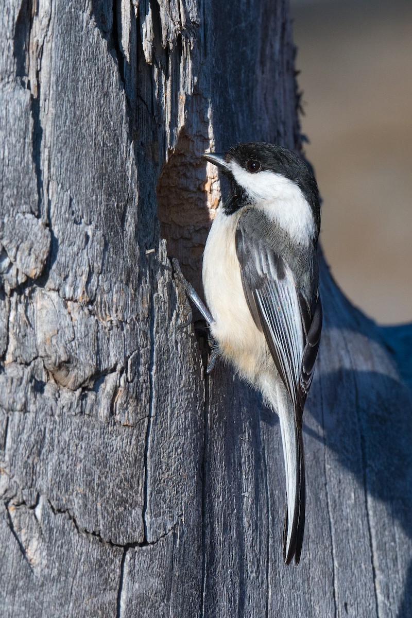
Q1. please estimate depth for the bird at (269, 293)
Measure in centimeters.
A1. 27.3 cm.

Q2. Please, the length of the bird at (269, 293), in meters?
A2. 0.123 m.

